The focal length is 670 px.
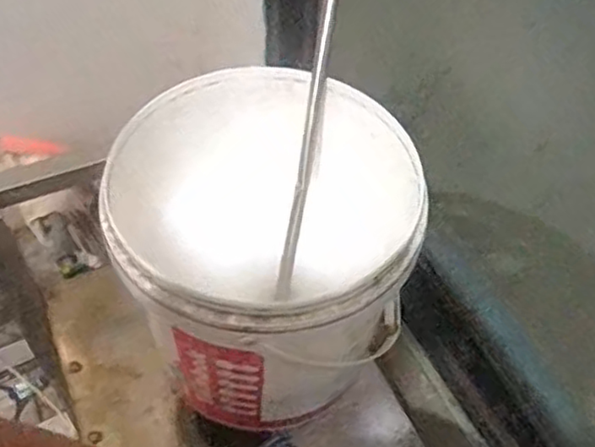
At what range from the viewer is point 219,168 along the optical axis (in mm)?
739

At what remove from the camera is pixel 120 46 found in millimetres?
1106

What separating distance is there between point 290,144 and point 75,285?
380 millimetres

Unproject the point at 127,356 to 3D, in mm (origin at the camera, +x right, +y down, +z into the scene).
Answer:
(-212, 165, 820)

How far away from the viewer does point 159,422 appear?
78.6 centimetres

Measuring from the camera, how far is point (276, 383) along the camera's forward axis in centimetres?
66.3

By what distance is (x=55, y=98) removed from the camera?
110.2 cm

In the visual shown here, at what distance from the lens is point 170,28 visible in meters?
1.116

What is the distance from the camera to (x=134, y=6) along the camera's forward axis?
108.4cm

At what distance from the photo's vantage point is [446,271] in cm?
77.4

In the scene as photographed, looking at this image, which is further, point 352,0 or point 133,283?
point 352,0

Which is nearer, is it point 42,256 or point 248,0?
point 248,0

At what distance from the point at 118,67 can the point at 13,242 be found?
396 millimetres

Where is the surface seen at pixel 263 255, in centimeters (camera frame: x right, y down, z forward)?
(-3.9, 3.7, 77.2)

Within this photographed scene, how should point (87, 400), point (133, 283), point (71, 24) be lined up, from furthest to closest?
1. point (71, 24)
2. point (87, 400)
3. point (133, 283)

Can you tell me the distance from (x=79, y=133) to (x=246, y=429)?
2.049 ft

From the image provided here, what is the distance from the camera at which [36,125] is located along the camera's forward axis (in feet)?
3.621

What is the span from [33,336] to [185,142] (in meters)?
0.916

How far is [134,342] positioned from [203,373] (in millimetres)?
188

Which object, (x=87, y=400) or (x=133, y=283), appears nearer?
(x=133, y=283)

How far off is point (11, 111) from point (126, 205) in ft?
1.649

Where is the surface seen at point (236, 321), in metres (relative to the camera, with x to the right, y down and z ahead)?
(-0.050, 0.080, 0.543)

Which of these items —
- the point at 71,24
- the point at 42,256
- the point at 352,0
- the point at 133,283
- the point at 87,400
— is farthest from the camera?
the point at 42,256
